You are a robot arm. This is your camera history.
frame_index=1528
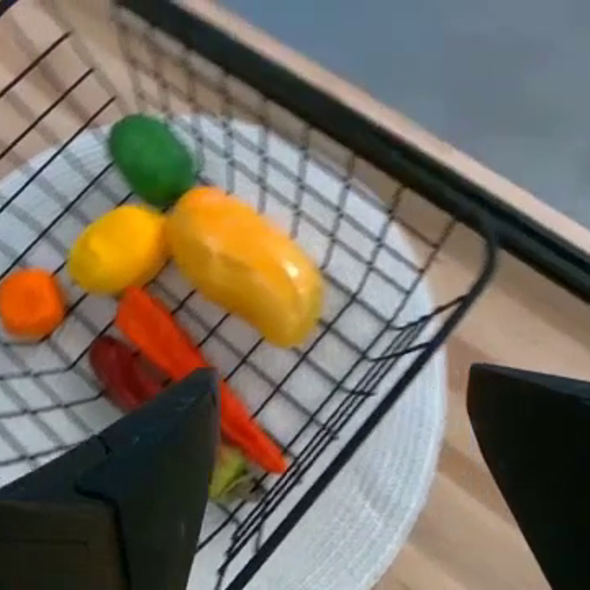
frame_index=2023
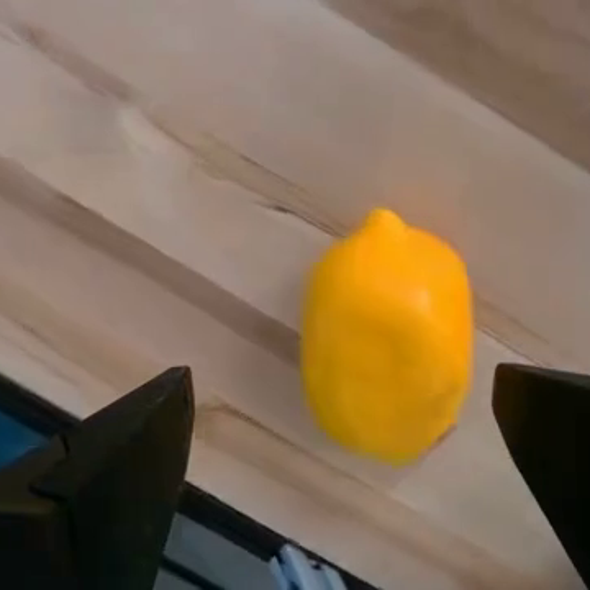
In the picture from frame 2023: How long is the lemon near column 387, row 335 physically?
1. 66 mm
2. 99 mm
1. 66 mm

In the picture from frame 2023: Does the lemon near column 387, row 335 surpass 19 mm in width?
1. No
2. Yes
2. Yes

